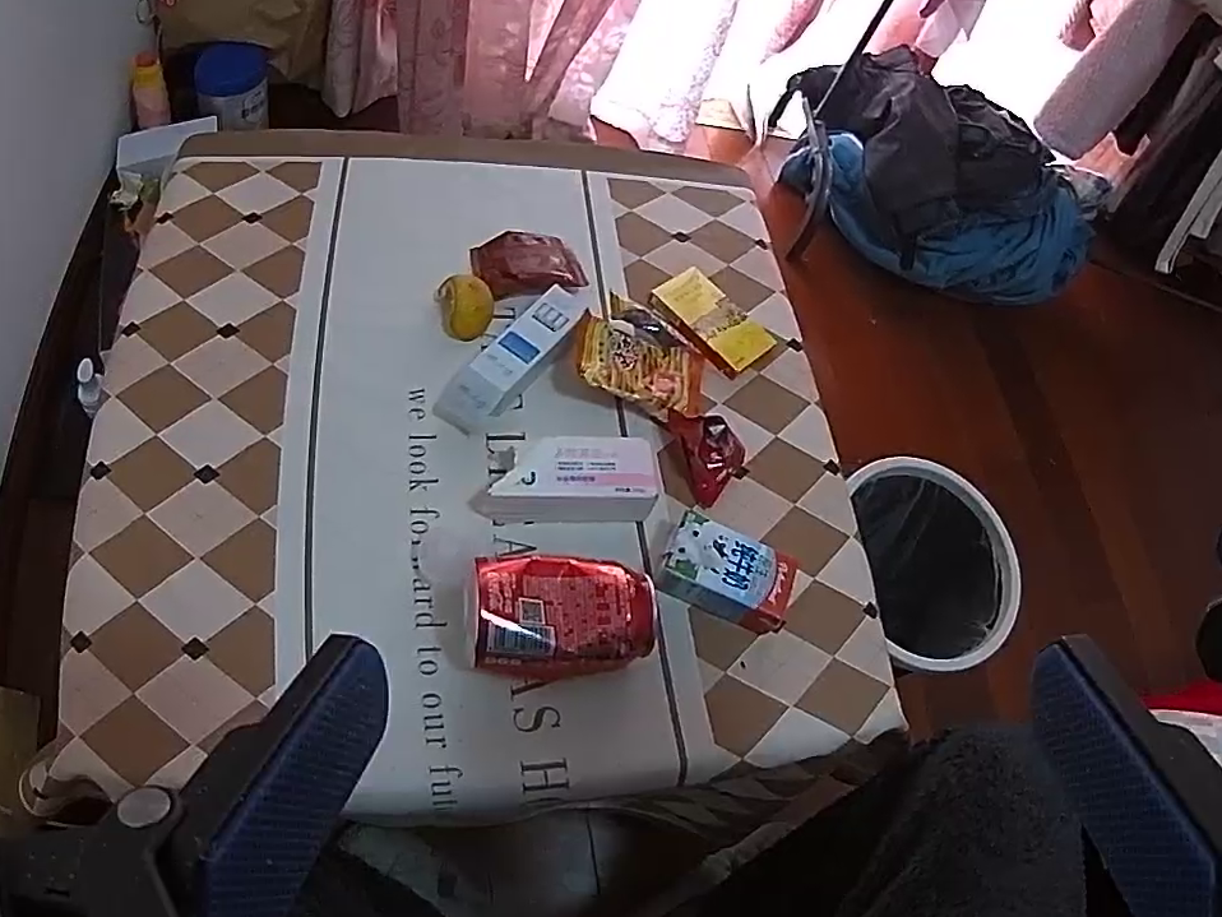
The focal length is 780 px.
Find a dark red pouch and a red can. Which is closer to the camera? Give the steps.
Dark red pouch: pixel (528, 259), depth: about 60.4 cm
Red can: pixel (566, 612), depth: about 43.3 cm
Depths: 43.3 < 60.4
Closer to the camera: red can
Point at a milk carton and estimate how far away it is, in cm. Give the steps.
Location: (728, 587)
Edge pixels: (665, 546), (789, 602)
Size in pixels = sqrt((789 - 665)^2 + (602 - 546)^2) = 136 px
Real size: about 9.1 cm
Distance from the camera = focal length * real size / size in pixels = 780 * 9.1 / 136 = 52.2 cm
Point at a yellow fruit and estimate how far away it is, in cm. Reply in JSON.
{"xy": [467, 306], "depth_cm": 55.8}
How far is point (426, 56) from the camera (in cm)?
100.5
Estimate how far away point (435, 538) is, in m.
0.48
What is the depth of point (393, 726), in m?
0.41
